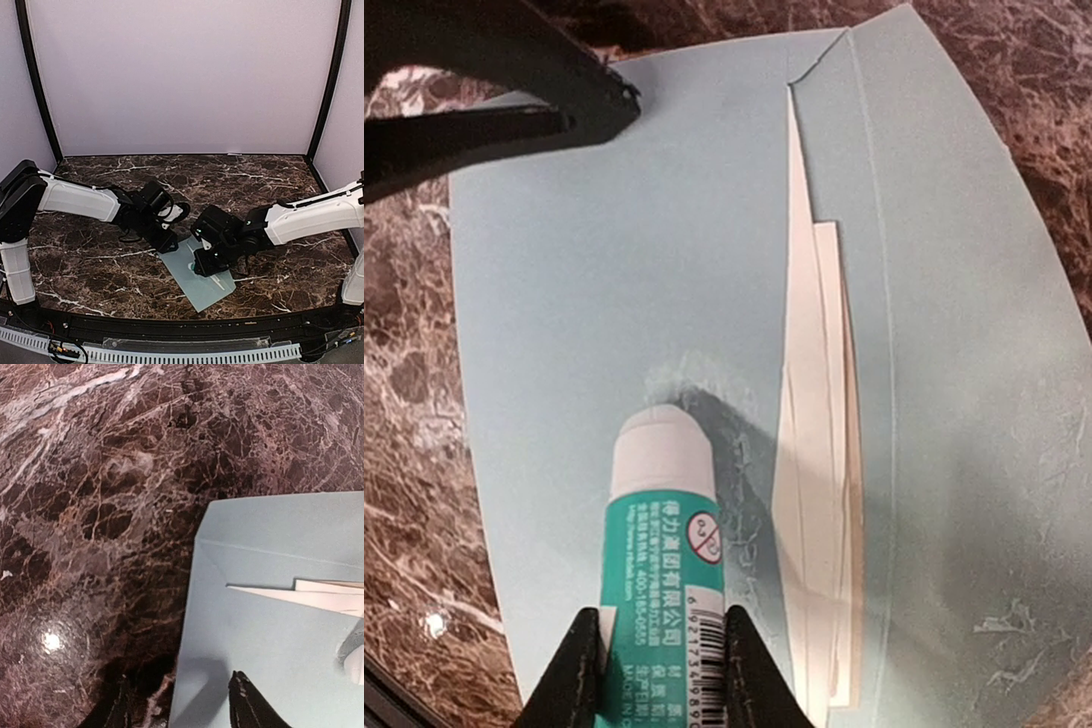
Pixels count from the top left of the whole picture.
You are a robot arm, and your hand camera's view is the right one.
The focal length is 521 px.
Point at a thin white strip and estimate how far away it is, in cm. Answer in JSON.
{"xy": [813, 456], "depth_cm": 11.0}
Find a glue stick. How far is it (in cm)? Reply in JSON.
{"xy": [662, 531], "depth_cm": 8.7}
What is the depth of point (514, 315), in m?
0.130
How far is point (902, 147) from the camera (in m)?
0.098
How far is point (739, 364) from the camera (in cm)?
11.3
